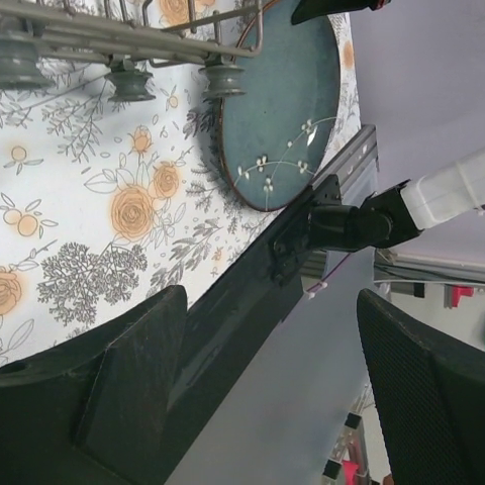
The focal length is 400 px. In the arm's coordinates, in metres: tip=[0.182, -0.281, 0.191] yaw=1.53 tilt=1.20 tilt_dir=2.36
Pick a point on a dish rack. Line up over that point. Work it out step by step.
Dish rack: pixel (9, 34)
Spot straight below the gripper: (22, 258)
Gap right in the image: about -0.047 m
Gap up in the image: about 0.092 m
Image right, in the arm's axes = (cos(yaw), sin(yaw)) = (cos(1.53), sin(1.53)) = (0.041, 0.999)
Image up, in the arm's axes = (-sin(yaw), cos(yaw)) = (-0.999, 0.041)
Move = gap right * image right + gap up * image up = -0.047 * (0.041, 0.999) + 0.092 * (-0.999, 0.041) = (-0.094, -0.043) m
Goal = tip + move = (0.182, -0.281) + (-0.094, -0.043) = (0.088, -0.324) m
Length of the move = sqrt((-0.094)^2 + (-0.043)^2) = 0.103 m
Lined up already (within 0.02 m)? 0.103 >= 0.02, so no
